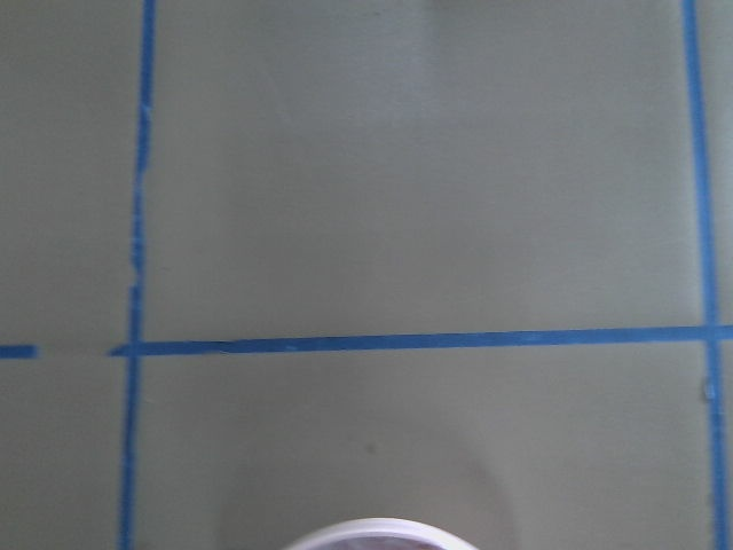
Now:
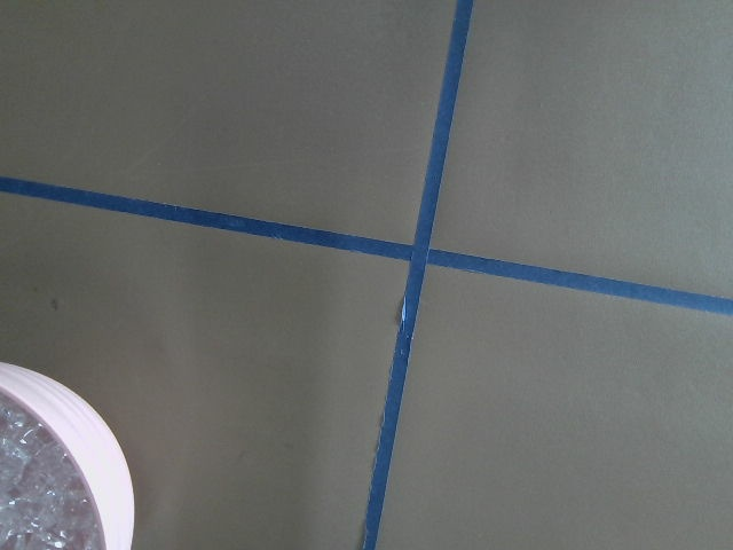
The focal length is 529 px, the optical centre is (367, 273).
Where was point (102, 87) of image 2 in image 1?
[383, 237]
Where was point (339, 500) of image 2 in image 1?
out of view
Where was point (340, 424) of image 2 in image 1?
[675, 513]
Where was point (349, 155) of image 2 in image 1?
[624, 254]
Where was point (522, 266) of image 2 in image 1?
out of view
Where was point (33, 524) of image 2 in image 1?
out of view
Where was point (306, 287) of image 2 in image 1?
[612, 384]
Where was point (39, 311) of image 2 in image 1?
[359, 459]
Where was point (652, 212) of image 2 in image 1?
out of view
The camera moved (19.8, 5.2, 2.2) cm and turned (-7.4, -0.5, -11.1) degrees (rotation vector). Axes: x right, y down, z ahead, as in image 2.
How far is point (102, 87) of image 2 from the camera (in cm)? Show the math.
Match in image 1: (383, 237)
Lens distortion: small
With the camera's turn undone = (383, 237) rotated by (7.4, 0.5, 11.1) degrees = (401, 172)
Parallax in x = 401 - 102 = 299 px
Pixels from centre = 401 - 367 = 34 px
Depth = (focal length * move right - pixels from centre * move ahead) / parallax = (529 * 19.8 - 34 * 2.2) / 299 = (10474.2 - 74.8) / 299 = 10399.4 / 299 = 34.8 cm
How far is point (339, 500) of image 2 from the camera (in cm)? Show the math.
Match in image 1: out of view, so can't triangulate
Depth ≈ 35.5 cm
